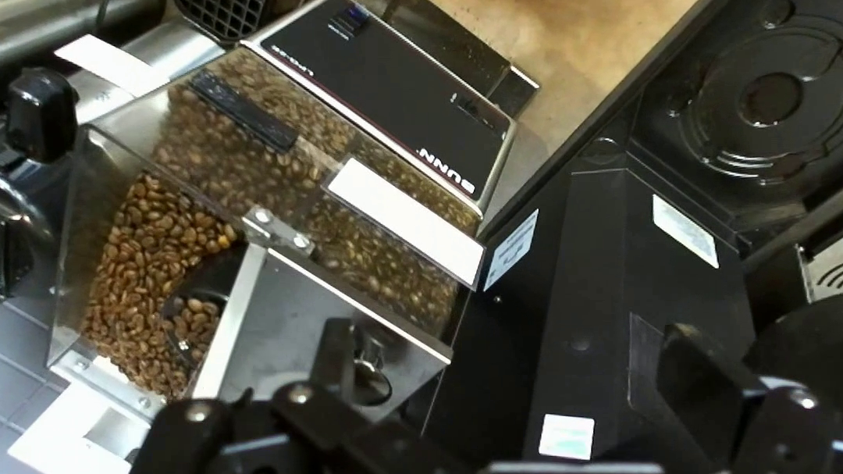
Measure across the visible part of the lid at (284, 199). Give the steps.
Real size ~ 23.0 cm
Edges: (65, 231), (428, 179)
Size in pixels = sqrt((428 - 65)**2 + (231 - 179)**2) = 367 px
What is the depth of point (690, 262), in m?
0.509
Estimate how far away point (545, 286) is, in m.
0.455
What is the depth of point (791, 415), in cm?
11.0
